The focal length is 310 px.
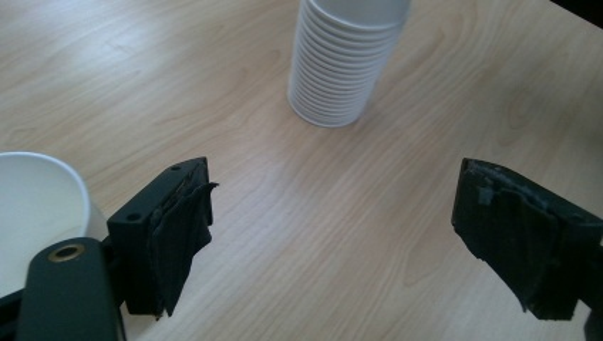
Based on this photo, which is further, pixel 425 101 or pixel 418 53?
pixel 418 53

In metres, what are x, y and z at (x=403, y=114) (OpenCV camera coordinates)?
(0.098, -0.053, 0.291)

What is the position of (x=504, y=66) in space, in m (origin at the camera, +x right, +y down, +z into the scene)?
(0.234, -0.119, 0.350)

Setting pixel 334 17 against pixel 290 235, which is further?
pixel 290 235

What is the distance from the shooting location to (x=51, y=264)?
6.0 cm

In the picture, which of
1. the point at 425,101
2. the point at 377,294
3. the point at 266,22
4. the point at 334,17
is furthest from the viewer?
the point at 266,22

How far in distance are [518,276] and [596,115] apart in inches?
15.16

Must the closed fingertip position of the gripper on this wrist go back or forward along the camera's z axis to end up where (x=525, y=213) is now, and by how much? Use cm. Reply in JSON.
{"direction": "back", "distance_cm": 4.6}

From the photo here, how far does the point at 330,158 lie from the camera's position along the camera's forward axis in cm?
25.5

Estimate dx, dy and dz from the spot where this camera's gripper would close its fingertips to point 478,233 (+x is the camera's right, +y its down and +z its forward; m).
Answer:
(0.035, 0.010, -0.034)

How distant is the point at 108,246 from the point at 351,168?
0.205 metres

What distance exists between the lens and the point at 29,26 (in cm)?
28.1

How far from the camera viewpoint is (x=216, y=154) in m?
0.242

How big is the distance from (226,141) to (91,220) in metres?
0.129

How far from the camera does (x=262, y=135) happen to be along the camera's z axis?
257 mm

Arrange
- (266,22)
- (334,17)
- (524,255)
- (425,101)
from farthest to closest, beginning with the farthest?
(266,22) > (425,101) > (334,17) > (524,255)

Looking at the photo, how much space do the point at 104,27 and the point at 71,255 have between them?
310 millimetres

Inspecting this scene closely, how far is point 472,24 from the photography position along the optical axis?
38.2 cm

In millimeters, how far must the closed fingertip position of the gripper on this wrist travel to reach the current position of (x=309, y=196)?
124

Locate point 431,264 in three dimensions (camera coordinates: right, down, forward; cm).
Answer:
(9.6, 6.9, 22.2)

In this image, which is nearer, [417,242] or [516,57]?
[417,242]

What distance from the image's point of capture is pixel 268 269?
8.08 inches

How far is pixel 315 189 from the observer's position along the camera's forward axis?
0.784 ft

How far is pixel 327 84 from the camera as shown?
228 mm

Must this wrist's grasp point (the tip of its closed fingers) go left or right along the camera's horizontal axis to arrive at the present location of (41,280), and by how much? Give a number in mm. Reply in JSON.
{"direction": "left", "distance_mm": 58}

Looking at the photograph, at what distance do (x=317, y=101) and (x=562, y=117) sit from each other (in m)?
0.273

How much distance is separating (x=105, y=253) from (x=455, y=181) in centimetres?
26.2
